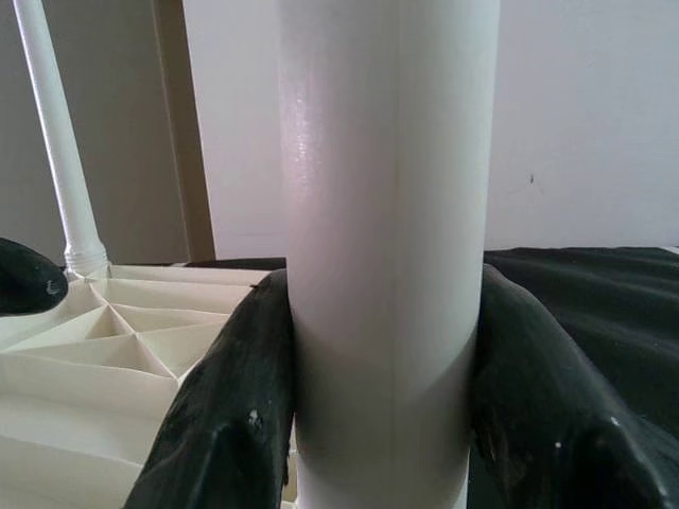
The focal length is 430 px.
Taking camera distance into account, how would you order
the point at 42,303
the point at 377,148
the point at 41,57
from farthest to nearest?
the point at 41,57 > the point at 42,303 > the point at 377,148

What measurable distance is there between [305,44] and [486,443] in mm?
65

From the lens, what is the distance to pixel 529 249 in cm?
61.2

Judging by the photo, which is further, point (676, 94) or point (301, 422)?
point (676, 94)

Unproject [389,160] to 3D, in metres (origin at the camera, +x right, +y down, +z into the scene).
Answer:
(0.007, -0.012, 0.061)

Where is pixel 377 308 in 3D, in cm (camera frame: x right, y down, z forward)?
(0.6, 0.9, 6.4)

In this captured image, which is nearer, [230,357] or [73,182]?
[230,357]

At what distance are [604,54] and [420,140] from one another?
676mm

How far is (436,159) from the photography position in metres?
0.061

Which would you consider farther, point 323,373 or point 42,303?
point 42,303

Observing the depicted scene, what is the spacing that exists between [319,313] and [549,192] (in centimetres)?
65.7

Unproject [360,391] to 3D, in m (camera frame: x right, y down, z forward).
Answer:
(0.004, 0.023, 0.068)

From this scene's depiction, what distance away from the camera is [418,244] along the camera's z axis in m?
0.062

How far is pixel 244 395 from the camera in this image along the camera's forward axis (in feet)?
0.194

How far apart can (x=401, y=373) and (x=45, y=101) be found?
61.9 centimetres

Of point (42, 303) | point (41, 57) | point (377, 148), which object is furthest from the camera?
point (41, 57)

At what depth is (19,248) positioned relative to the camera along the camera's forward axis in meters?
0.138

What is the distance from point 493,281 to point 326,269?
3.1 centimetres

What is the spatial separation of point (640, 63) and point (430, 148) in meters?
0.691

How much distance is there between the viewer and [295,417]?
0.079 m

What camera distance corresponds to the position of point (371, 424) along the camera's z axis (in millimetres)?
70

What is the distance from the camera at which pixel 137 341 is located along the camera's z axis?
1.145ft

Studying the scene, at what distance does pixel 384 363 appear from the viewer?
6.6 centimetres
